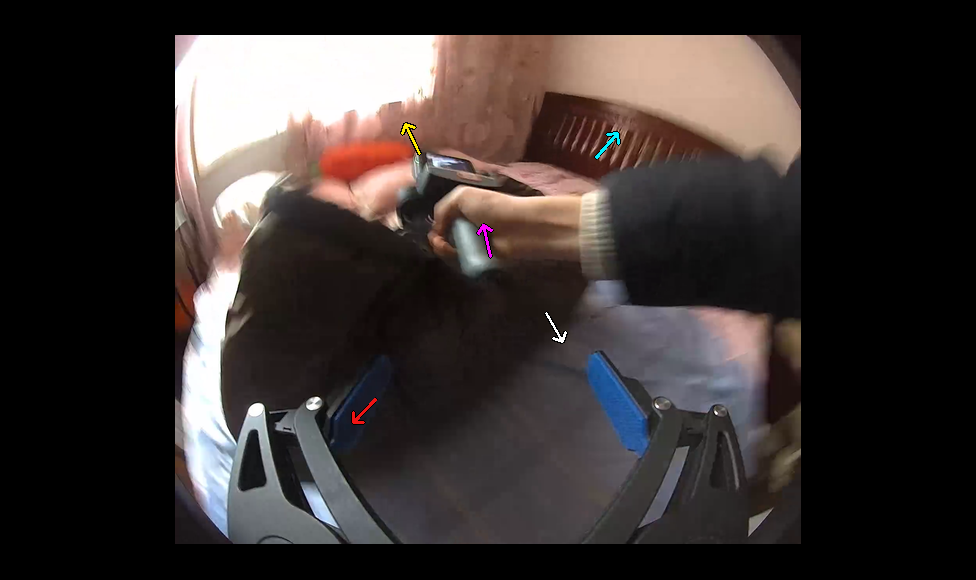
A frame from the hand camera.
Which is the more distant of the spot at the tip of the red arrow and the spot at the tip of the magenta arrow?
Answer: Of the spot at the tip of the red arrow and the spot at the tip of the magenta arrow, the one with the larger depth is the spot at the tip of the magenta arrow.
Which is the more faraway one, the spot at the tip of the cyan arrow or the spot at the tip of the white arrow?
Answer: Looking at the spot at the tip of the cyan arrow and the spot at the tip of the white arrow, the one further back is the spot at the tip of the cyan arrow.
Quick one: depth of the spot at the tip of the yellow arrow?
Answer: The depth of the spot at the tip of the yellow arrow is 102.0 cm.
